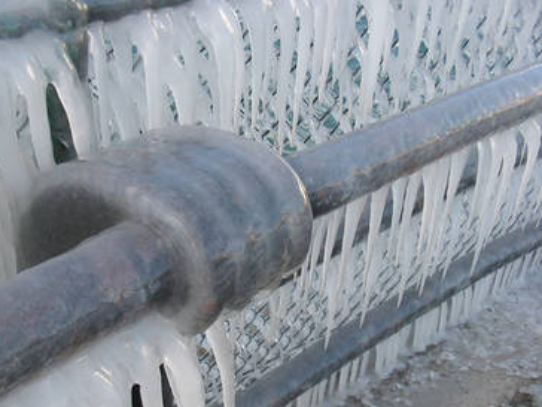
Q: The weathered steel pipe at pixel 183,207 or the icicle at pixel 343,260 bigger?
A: the weathered steel pipe
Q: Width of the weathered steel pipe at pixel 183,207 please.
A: about 12.8 centimeters
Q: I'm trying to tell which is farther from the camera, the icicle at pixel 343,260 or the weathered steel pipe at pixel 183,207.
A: the icicle
